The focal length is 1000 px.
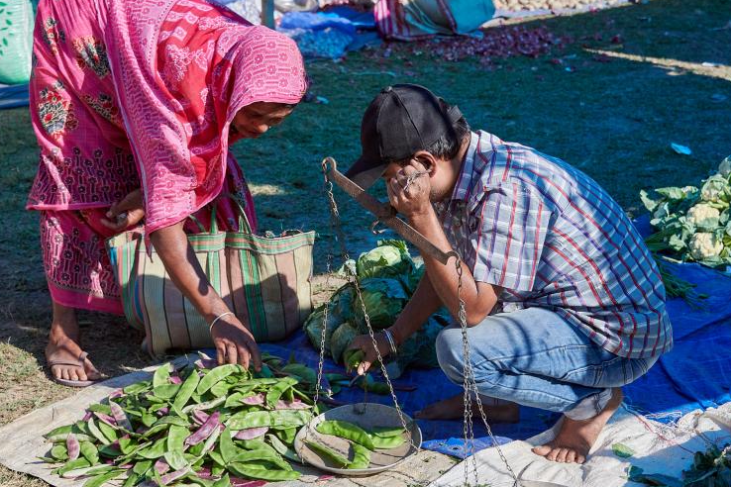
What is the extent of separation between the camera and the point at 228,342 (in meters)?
3.10

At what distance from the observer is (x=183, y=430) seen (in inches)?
116

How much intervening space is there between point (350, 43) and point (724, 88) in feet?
10.0

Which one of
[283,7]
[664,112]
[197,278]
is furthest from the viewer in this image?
[283,7]

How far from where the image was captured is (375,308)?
3544 millimetres

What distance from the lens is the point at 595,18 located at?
30.2ft

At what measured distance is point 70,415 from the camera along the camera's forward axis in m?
3.25

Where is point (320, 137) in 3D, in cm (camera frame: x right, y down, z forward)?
(-28, -66, 621)

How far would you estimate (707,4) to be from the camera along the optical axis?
9540 millimetres

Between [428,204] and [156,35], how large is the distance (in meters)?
1.14

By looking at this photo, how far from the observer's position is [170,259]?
3118mm

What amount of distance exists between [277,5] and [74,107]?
5715mm

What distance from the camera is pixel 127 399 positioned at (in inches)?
123

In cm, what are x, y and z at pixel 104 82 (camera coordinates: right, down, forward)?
(-87, -54, 333)

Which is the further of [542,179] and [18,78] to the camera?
[18,78]

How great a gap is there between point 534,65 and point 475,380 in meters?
5.37

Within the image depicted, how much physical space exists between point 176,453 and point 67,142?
48.4 inches

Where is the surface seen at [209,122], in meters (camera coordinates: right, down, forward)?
(-0.49, -0.38, 3.15)

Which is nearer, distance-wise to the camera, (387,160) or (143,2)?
(387,160)

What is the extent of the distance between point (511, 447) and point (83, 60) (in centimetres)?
186

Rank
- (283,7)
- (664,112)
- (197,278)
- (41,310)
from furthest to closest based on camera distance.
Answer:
1. (283,7)
2. (664,112)
3. (41,310)
4. (197,278)

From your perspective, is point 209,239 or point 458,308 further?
point 209,239

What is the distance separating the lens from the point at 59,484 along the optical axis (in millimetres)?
2907
